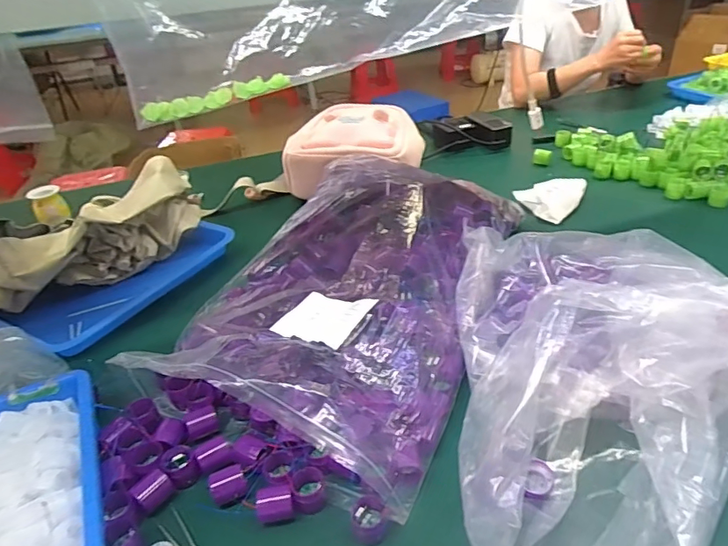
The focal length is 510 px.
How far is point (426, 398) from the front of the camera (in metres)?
0.497

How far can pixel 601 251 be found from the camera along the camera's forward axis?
21.77 inches

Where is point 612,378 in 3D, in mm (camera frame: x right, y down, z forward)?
(235, 100, 472)

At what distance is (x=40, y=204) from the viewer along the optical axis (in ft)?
3.042

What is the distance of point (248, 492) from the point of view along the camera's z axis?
47.0cm

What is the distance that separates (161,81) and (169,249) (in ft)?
1.561

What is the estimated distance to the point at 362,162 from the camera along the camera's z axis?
0.789m

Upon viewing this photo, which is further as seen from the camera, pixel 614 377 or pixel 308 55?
pixel 614 377

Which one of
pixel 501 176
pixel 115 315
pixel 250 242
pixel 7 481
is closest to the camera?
pixel 7 481

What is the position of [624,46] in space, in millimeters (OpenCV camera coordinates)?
(616, -535, 1178)

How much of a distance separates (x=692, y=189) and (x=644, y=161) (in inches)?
4.42

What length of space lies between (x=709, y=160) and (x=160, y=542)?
98.8 centimetres

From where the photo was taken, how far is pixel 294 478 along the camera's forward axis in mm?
473

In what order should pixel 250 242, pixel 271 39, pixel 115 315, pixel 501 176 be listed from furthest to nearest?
pixel 501 176
pixel 250 242
pixel 115 315
pixel 271 39

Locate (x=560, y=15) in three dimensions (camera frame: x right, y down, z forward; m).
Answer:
(0.510, -0.666, 1.301)

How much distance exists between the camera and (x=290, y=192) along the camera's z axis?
0.994 m

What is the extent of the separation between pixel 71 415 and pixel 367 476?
0.982 ft

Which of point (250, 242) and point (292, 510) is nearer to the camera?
point (292, 510)

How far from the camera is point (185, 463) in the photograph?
19.51 inches

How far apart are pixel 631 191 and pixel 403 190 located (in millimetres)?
476

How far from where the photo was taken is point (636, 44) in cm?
117.8

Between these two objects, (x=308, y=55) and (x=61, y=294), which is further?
(x=61, y=294)

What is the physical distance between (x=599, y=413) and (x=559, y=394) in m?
0.040
